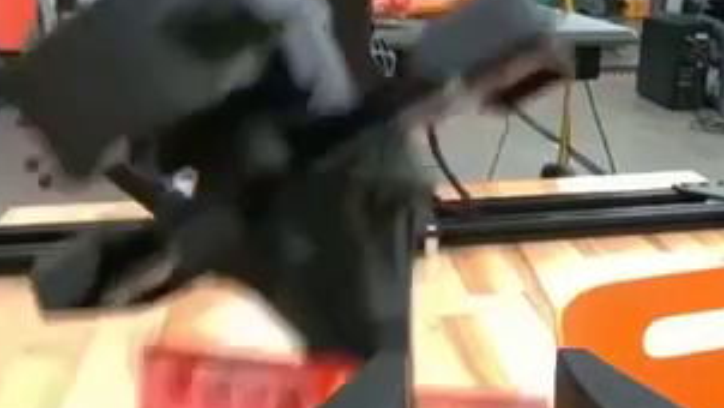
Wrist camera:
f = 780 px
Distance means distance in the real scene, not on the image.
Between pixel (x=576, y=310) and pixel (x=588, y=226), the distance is 408 millimeters.
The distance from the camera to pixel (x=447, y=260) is 666 millimeters.
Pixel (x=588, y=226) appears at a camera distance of 707 millimeters.
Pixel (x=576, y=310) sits 317 millimeters from the camera.
